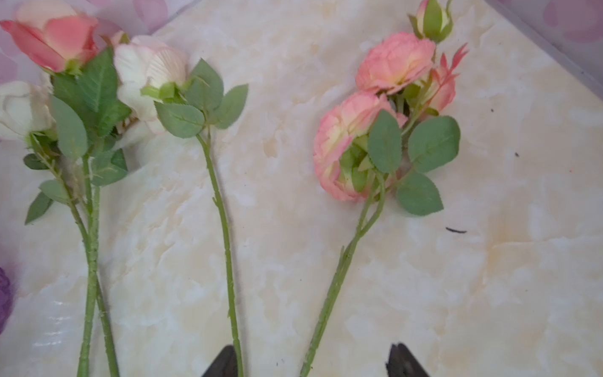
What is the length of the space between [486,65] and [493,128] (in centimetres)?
5.8

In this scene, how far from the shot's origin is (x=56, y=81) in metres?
0.289

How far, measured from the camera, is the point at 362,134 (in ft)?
0.654

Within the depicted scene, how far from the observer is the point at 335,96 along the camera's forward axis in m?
0.279

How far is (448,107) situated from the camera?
9.57 inches

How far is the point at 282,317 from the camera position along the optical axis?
22.5 cm

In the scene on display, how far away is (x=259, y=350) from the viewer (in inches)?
8.71

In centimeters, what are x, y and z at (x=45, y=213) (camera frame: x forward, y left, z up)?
(33.8, 29.5, -2.7)

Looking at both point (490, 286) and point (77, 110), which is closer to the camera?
point (490, 286)

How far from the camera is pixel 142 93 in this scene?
0.297 metres

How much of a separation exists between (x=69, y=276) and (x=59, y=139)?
0.427 ft

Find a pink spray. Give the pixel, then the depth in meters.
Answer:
[382, 120], 0.194 meters

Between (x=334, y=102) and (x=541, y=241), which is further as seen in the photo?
(x=334, y=102)

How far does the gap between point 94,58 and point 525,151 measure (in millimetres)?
401

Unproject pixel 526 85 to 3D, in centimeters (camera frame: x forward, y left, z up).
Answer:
(23.0, -18.5, 7.9)

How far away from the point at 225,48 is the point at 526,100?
12.15 inches

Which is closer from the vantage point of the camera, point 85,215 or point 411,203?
point 411,203

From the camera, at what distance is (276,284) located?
0.770 ft
